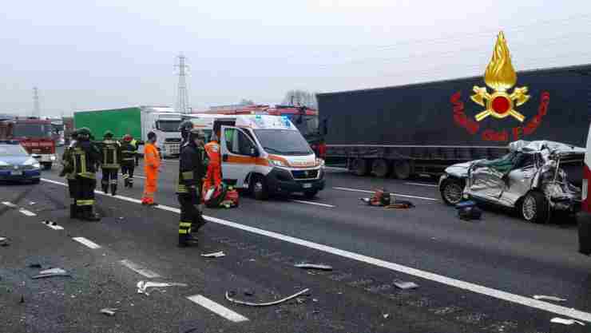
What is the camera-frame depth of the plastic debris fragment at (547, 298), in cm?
552.7
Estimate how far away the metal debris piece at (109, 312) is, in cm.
509.4
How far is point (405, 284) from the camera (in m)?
5.984
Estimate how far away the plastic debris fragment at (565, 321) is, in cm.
483.6
